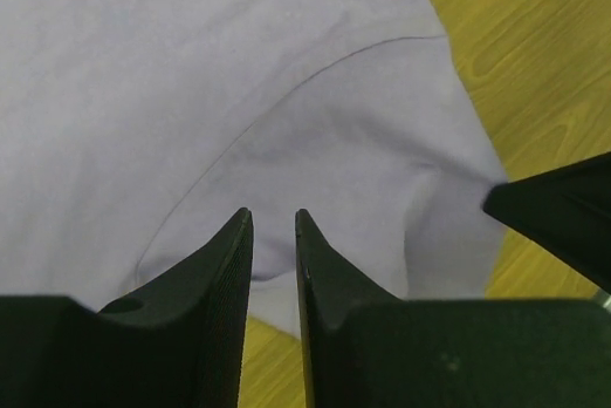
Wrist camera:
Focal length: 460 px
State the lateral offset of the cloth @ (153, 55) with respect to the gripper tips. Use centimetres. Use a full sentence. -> Relative to the jaws, the side-to-side position of the cloth @ (153, 55) is 6.0 cm to the left.
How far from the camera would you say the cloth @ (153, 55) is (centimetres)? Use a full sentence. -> Along the camera's viewing axis, the cloth @ (153, 55) is 22.2 cm out.
